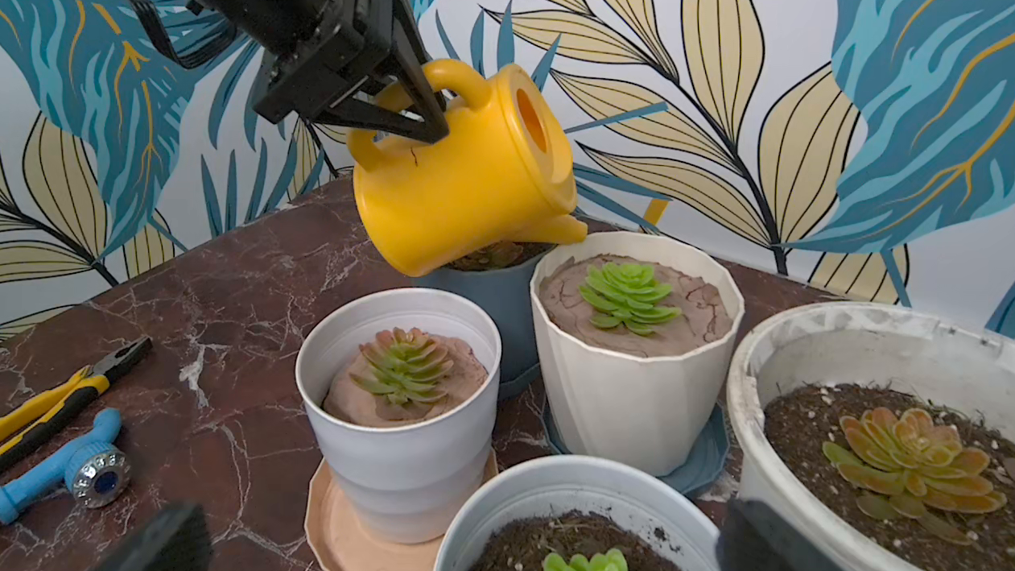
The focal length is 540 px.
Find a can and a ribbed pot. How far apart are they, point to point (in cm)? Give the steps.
Can: pixel (453, 177), depth ≈ 32.1 cm
Ribbed pot: pixel (637, 403), depth ≈ 32.8 cm
Difference in the image plane ≈ 16.8 cm
Depth difference = 32.8 - 32.1 = 0.7 cm
Straight-line distance = √(difference in the image plane² + depth difference²) = √(16.8² + 0.7²) = 16.8 cm
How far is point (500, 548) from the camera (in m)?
0.26
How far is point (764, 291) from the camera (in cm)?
55.2
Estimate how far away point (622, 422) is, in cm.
34.0
